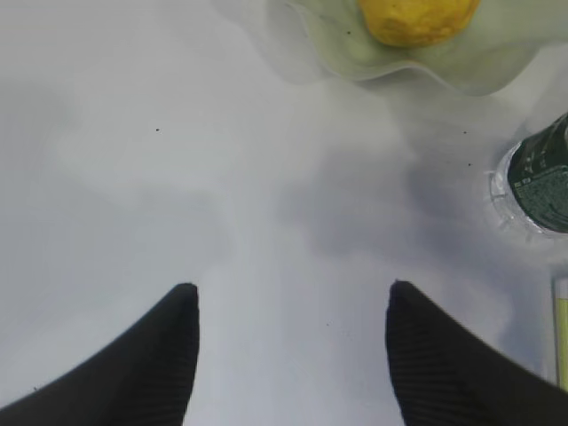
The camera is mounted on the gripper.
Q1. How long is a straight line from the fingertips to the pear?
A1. ~19.7 cm

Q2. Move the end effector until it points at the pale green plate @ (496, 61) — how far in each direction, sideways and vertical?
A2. Right: 11.7 cm and up: 5.6 cm

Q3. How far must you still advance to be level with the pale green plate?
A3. ~16.0 cm

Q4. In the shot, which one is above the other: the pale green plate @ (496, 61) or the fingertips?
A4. The pale green plate @ (496, 61)

